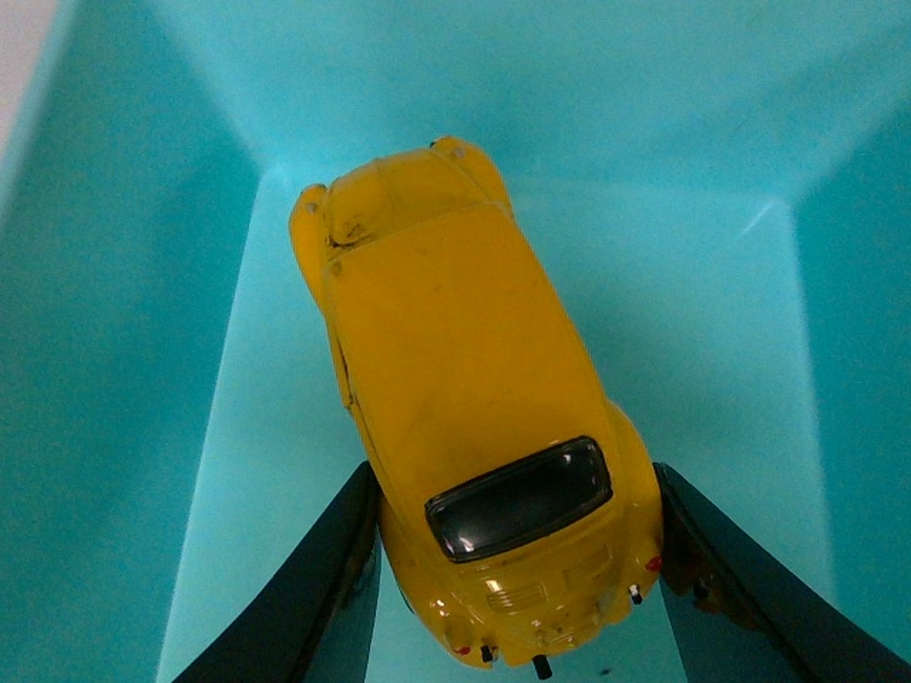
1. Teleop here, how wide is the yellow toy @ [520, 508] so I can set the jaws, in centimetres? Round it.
~3 cm
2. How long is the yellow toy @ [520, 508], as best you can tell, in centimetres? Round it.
~9 cm
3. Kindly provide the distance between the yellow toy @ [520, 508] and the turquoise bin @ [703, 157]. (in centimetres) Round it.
~18 cm
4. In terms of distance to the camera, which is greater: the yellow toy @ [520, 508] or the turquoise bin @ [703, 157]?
the turquoise bin
